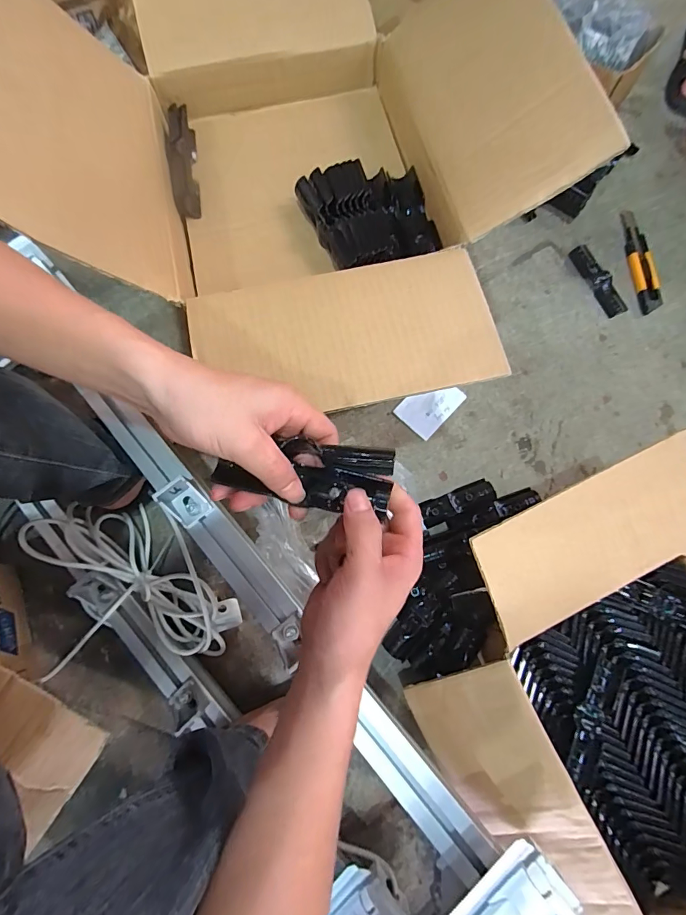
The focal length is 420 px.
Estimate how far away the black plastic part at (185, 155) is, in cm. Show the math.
Edge pixels: (178, 105), (186, 220)
True size parallel to the image plane ≈ 13.4 cm
Size in the image = √((186 - 178)² + (220 - 105)²) = 115 px
Distance = focal length × true size / size in the image = 420 × 13.4 / 115 = 48.9 cm
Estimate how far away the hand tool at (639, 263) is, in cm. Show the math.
Edge pixels: (626, 211), (653, 311)
True size parallel to the image plane ≈ 17.1 cm
Size in the image = √((653 - 626)² + (311 - 211)²) = 104 px
Distance = focal length × true size / size in the image = 420 × 17.1 / 104 = 69.1 cm
